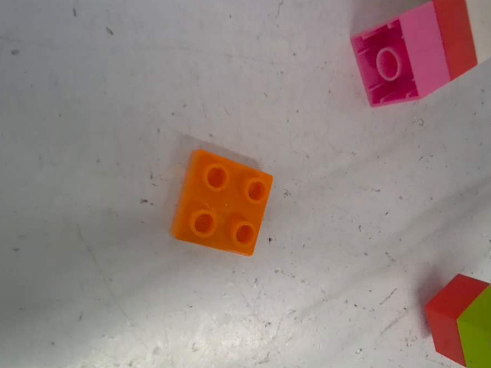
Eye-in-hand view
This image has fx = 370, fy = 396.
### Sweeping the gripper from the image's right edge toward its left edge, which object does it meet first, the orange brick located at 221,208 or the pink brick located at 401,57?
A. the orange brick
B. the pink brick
B

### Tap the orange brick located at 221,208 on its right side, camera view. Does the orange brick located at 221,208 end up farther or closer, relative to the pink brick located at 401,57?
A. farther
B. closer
A

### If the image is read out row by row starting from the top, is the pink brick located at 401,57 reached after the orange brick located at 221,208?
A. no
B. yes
A

